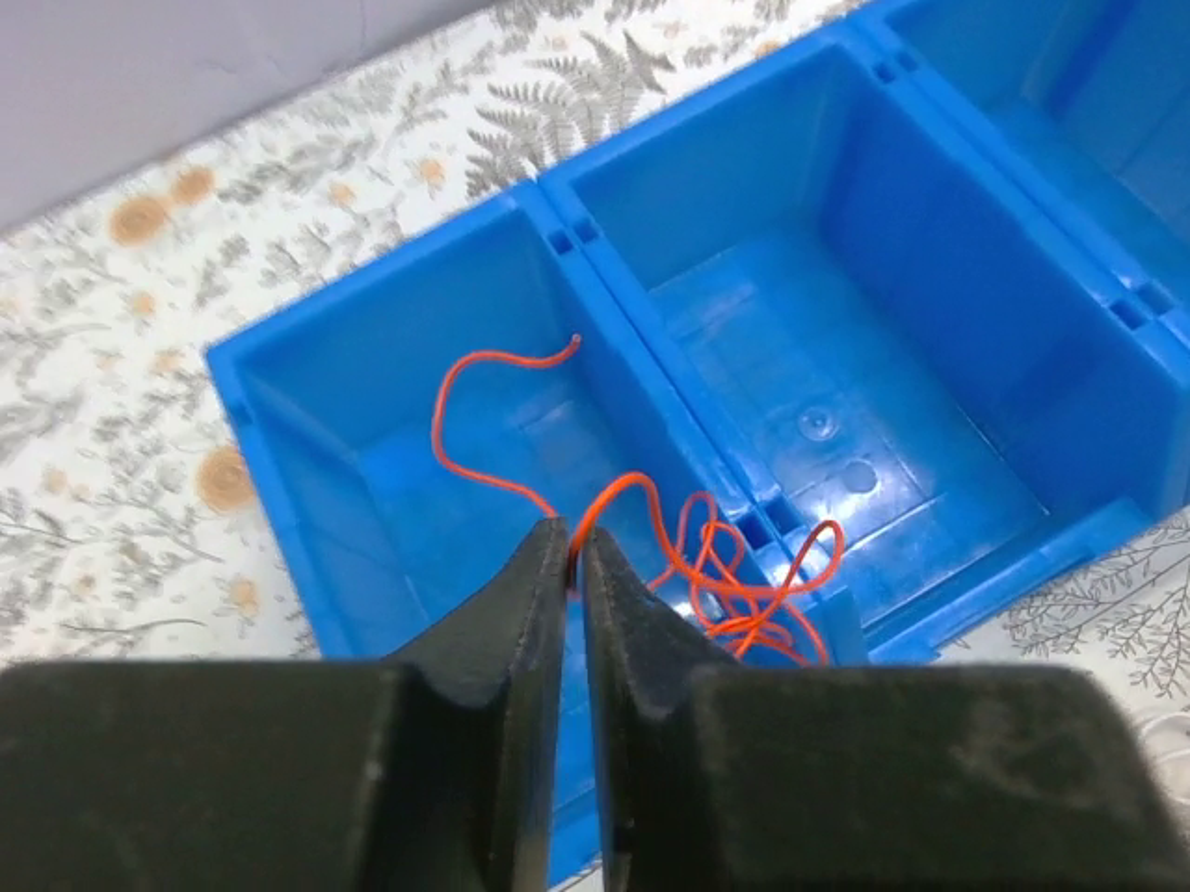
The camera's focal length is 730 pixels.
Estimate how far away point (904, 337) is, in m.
0.371
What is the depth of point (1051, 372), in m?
0.289
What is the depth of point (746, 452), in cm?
24.8
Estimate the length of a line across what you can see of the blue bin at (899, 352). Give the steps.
Physical span: about 23.9 cm
Edge pixels: (733, 76), (1067, 568)
Apparent span = sqrt((1067 - 733)^2 + (568 - 76)^2) = 595 px
